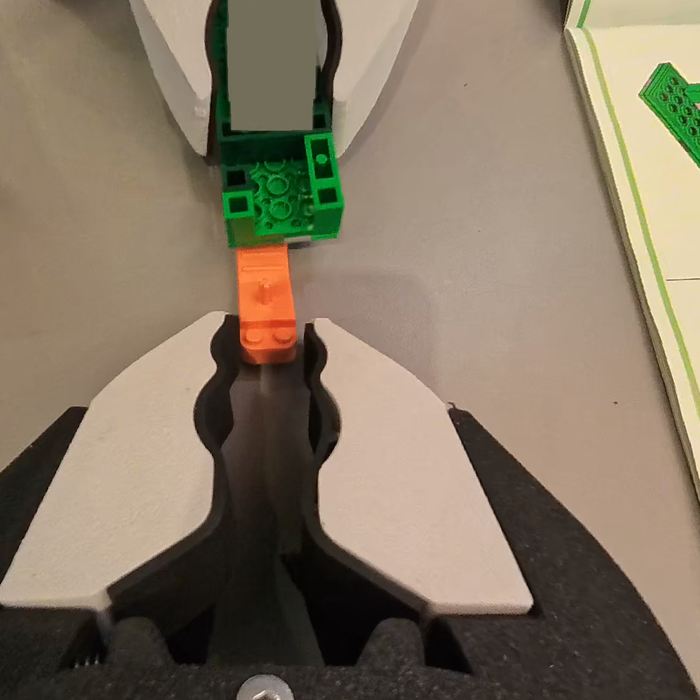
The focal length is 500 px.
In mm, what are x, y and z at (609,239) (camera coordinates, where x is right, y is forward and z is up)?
(81, 181, 35)

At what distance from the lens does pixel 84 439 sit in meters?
0.080

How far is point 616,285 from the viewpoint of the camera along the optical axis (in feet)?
0.577

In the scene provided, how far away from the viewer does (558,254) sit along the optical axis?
0.576 feet

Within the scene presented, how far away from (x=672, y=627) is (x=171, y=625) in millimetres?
138

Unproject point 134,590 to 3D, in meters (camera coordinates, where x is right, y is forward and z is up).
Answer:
(-0.028, 0.059, -0.031)

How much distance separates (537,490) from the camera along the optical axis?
0.273ft

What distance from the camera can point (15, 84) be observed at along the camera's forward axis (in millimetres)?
158

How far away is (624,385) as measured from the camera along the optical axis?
0.544ft

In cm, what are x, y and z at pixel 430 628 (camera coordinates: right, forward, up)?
(0.9, 6.4, -3.4)

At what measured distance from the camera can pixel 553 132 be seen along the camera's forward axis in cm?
19.0

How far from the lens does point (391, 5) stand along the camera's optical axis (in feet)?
0.448

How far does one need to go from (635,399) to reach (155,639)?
15.4 cm

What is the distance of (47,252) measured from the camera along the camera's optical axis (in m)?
0.144
